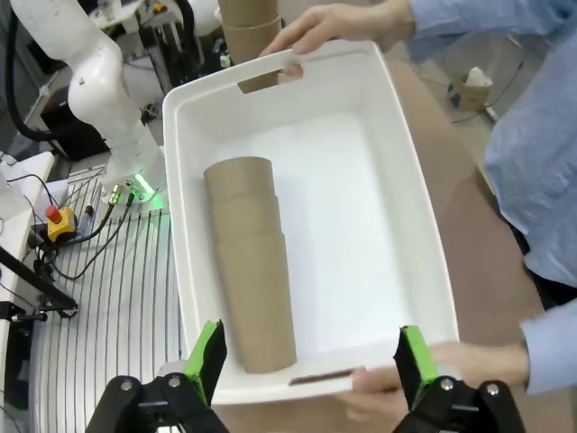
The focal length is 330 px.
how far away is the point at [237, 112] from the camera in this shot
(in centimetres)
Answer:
approx. 38.7 centimeters
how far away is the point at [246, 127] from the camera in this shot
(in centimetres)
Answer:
approx. 41.5 centimeters
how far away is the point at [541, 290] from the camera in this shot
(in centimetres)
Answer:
approx. 45.9 centimeters
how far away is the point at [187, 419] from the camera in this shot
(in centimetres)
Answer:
approx. 7.5 centimeters
